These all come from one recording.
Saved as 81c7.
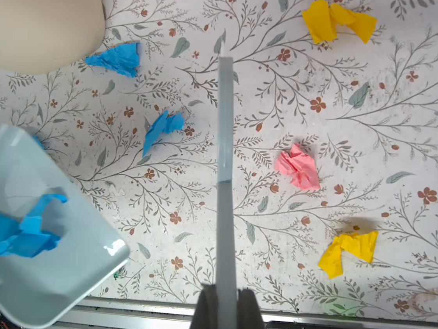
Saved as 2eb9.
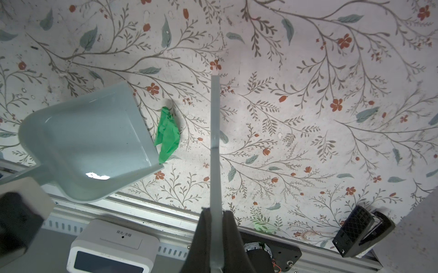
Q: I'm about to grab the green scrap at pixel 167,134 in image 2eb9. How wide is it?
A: It measures about 33mm.
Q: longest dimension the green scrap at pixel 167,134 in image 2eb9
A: I make the green scrap at pixel 167,134 in image 2eb9 about 71mm.
